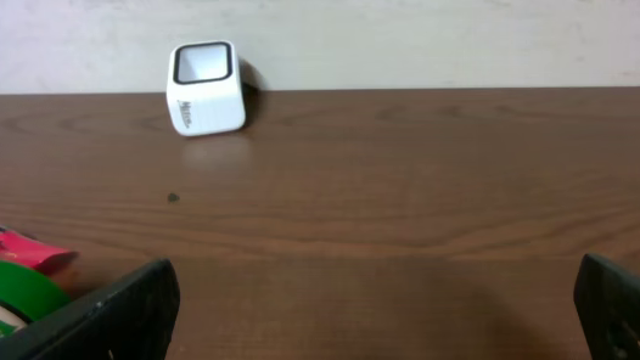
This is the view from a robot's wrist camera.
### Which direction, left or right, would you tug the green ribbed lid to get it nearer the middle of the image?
right

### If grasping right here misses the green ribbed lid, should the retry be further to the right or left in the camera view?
left

